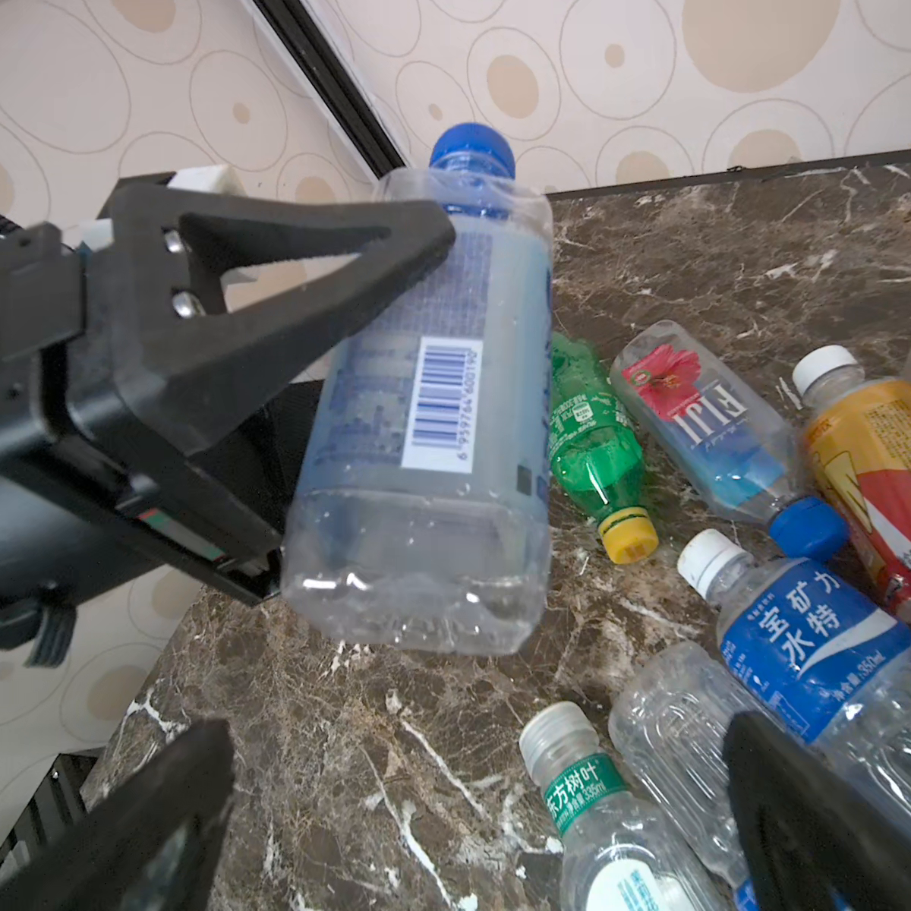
If the gripper stays put, must the white cap at pixel (x=831, y=355) move to the right to align with it? (Y/N) -> N
To get to the green label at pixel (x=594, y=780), what vertical direction in the photo does the blue cap at pixel (x=811, y=533) need to move in? -> Down
With the green bottle as the goal, is the required motion of the blue cap at pixel (x=811, y=533) to the left or to the right in the image? -> Left
From the camera's view, does the white cap at pixel (x=831, y=355) sit to the right or to the left of the green label? -> Right
